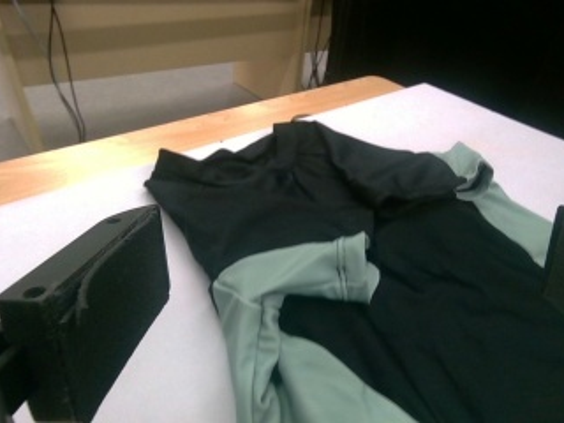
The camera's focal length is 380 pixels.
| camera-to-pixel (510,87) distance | 950 mm |
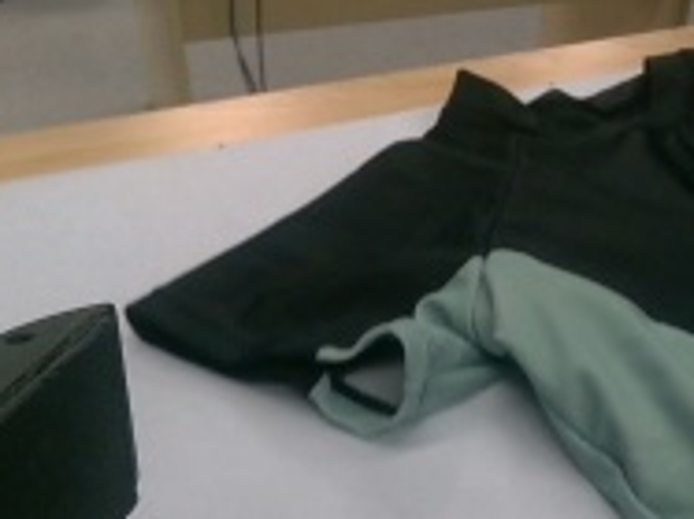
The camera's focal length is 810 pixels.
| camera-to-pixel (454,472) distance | 236 mm |
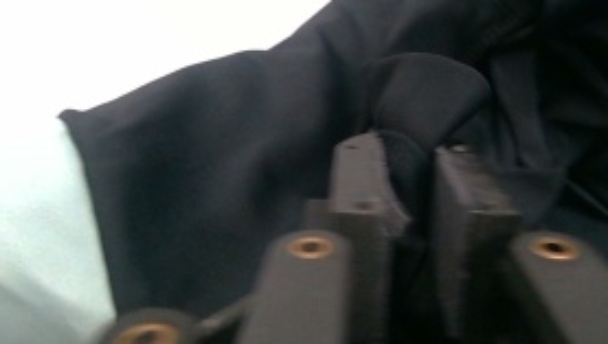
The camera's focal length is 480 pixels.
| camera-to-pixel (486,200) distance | 80 mm |
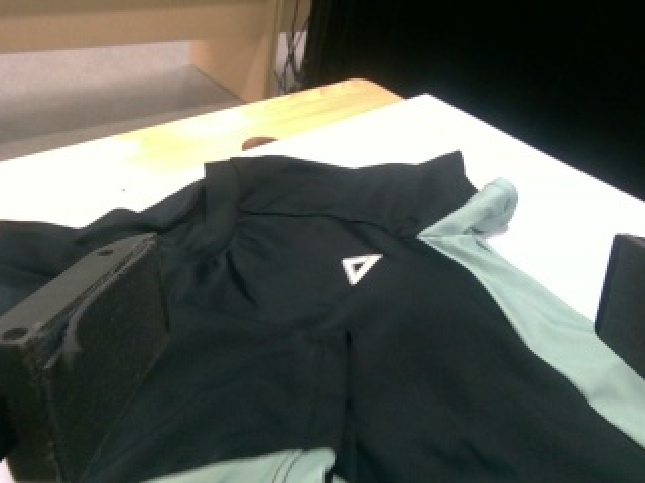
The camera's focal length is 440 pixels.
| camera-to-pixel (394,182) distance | 355 mm |
